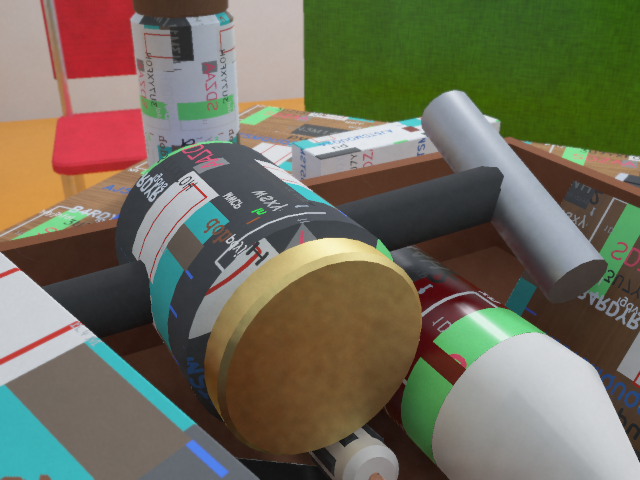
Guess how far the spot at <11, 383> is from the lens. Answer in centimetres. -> 13.4cm
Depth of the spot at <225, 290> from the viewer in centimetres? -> 21.3cm
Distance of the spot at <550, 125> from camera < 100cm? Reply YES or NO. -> YES
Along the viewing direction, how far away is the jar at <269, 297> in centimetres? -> 20.2cm
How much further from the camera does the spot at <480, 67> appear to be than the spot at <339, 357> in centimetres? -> 56.9cm
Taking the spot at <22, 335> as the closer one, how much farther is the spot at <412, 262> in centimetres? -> 15.3cm
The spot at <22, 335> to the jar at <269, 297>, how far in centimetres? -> 7.4cm
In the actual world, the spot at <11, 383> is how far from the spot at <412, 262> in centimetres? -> 19.3cm
